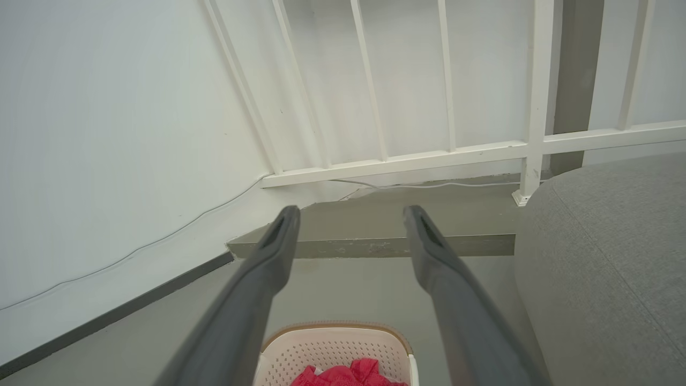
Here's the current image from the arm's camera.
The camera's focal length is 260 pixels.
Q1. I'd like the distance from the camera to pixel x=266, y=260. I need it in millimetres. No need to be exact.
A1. around 81 mm

